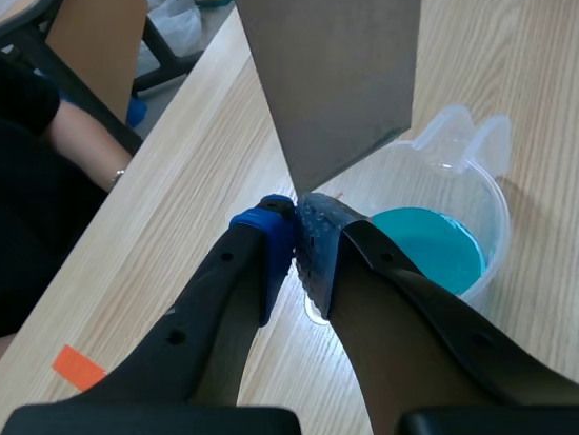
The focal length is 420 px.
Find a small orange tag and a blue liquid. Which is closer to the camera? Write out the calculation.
Small orange tag: pixel (75, 366), depth ≈ 32.2 cm
Blue liquid: pixel (442, 249), depth ≈ 23.2 cm
Depths: 23.2 < 32.2
Closer to the camera: blue liquid
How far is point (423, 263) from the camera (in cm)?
24.1
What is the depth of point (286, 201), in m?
0.12
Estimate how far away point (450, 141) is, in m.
0.20
